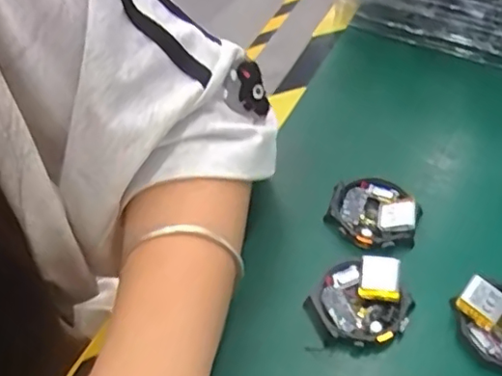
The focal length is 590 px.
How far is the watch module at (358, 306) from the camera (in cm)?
31.5
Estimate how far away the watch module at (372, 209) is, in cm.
35.3
